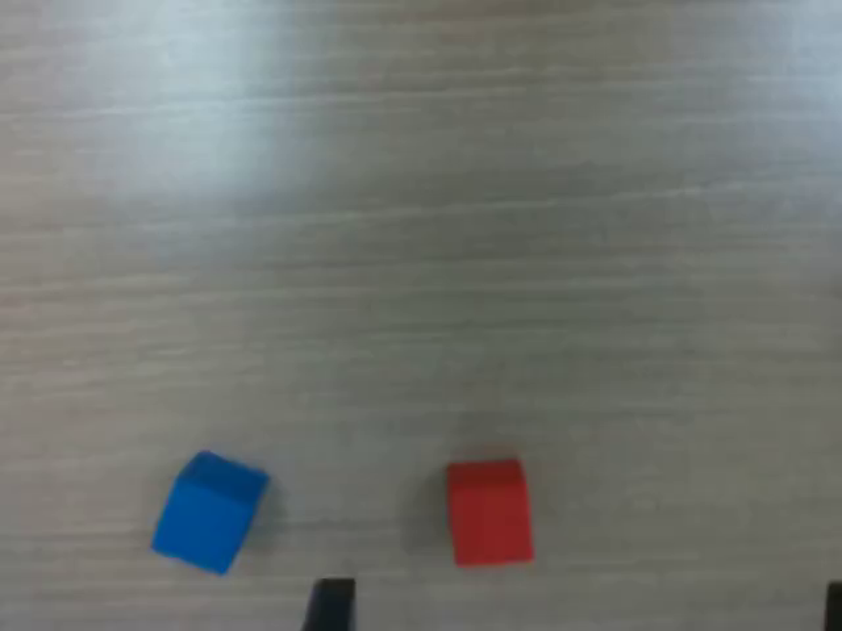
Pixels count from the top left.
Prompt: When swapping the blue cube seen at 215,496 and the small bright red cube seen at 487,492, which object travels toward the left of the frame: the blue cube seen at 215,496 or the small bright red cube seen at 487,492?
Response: the small bright red cube

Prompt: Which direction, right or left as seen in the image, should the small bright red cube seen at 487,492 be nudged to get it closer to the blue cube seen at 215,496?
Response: left

